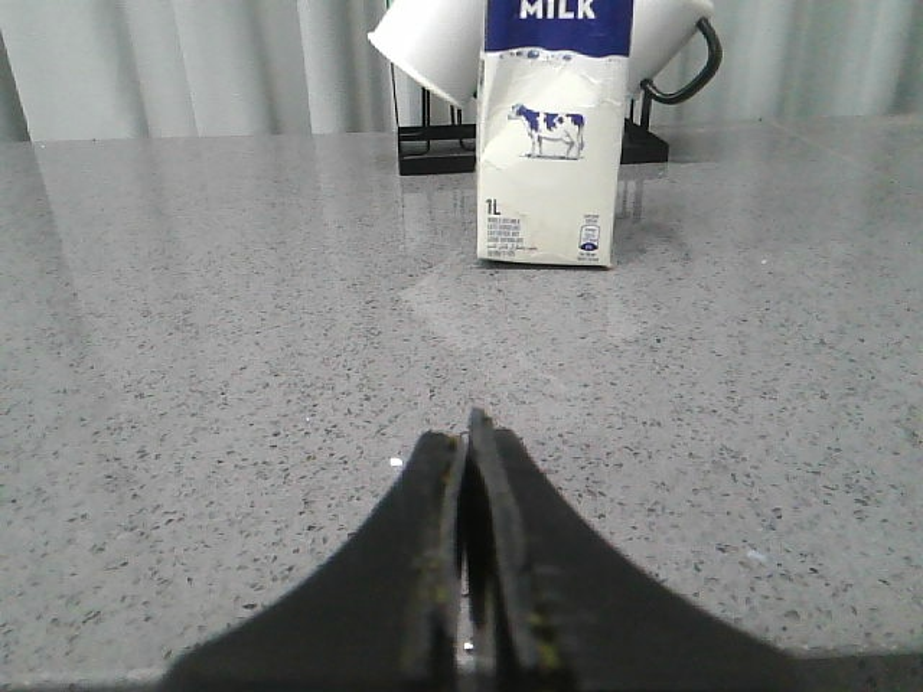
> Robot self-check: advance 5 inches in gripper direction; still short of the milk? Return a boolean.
true
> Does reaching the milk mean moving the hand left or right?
right
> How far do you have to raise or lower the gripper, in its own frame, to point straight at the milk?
up 2.2 inches
